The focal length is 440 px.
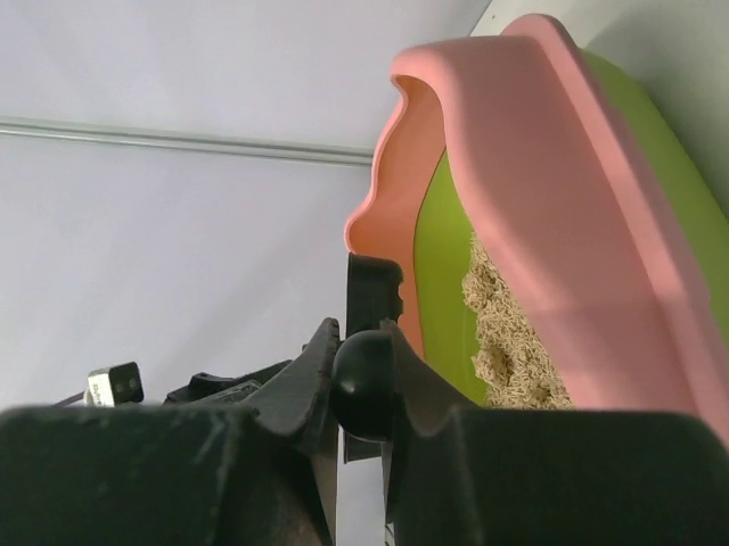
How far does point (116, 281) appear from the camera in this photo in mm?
815

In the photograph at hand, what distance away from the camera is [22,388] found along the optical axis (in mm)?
755

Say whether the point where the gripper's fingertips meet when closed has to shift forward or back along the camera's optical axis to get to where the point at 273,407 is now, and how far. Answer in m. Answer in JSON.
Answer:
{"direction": "back", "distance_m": 0.073}

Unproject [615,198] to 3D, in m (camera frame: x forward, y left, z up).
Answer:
(0.190, -0.108, 0.034)

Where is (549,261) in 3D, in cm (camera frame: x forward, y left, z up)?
(17.5, -7.2, 0.6)

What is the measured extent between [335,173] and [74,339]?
58.5 centimetres

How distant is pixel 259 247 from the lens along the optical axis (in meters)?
0.883

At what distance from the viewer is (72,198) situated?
824mm

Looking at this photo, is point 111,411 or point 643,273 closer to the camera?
point 111,411

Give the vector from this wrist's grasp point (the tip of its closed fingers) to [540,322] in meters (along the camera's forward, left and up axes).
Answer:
(0.024, -0.070, -0.001)

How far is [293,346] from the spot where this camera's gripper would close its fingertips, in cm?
74.1

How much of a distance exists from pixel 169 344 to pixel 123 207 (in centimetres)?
27.6

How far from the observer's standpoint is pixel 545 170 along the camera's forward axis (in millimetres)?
198

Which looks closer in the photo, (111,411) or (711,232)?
(111,411)

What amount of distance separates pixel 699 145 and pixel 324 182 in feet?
2.480

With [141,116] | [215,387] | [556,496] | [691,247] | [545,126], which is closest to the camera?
[556,496]

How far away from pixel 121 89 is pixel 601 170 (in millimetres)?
755

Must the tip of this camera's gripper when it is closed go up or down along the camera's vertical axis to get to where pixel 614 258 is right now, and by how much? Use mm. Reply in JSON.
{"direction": "up", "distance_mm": 25}

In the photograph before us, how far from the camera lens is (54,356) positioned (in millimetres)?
773

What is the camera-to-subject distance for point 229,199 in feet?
2.905

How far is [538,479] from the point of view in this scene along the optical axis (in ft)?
0.103

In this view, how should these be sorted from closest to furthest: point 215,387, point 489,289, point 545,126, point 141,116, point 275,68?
point 545,126 < point 489,289 < point 215,387 < point 275,68 < point 141,116

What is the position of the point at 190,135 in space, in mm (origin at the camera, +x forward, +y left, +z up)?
(861, 343, 274)

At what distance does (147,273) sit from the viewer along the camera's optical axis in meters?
0.829

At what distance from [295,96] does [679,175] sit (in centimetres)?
63.4

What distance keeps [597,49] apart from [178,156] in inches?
30.77

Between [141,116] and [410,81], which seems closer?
[410,81]
